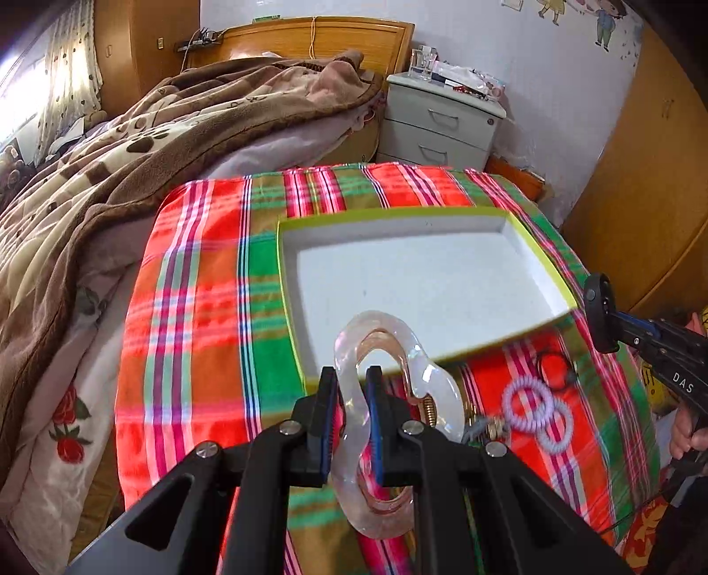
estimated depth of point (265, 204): 0.290 m
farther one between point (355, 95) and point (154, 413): point (355, 95)
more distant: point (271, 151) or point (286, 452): point (271, 151)
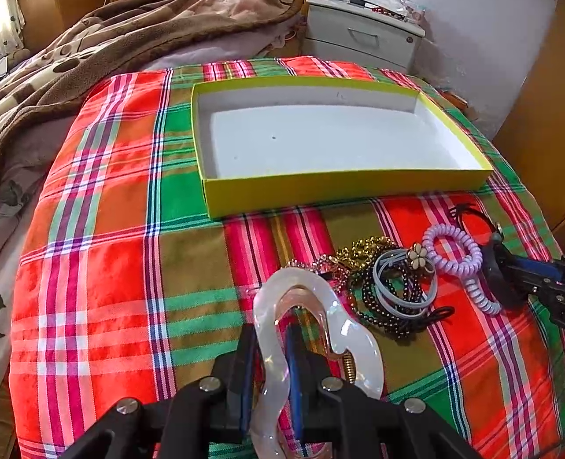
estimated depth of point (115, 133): 0.228 m
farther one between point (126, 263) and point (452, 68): point (452, 68)
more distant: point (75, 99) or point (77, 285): point (75, 99)
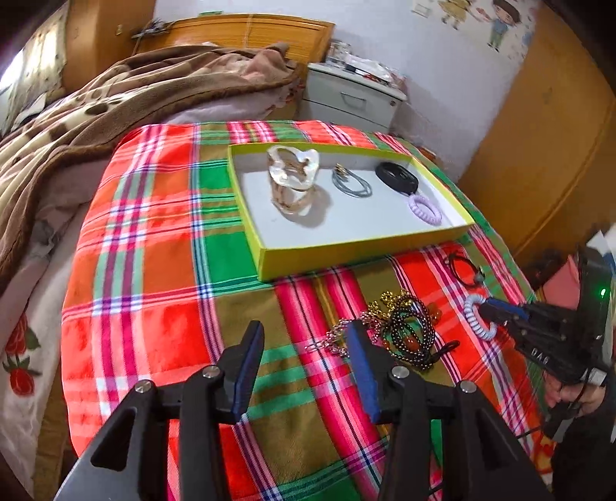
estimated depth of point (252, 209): 0.209 m
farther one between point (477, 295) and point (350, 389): point (477, 295)
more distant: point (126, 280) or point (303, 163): point (303, 163)
